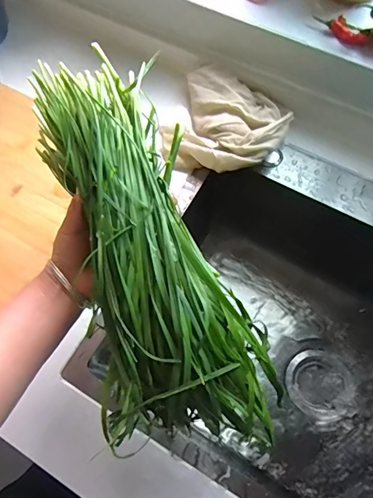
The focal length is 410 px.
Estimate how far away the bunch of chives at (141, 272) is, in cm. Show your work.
Opposite edges: (97, 44), (186, 427)
Physical span ≈ 34.4 cm
Apparent span = sqrt((186 - 97)^2 + (427 - 44)^2) = 393 px
Depth = focal length * physical span / apparent span = 410 * 34.4 / 393 = 35.9 cm
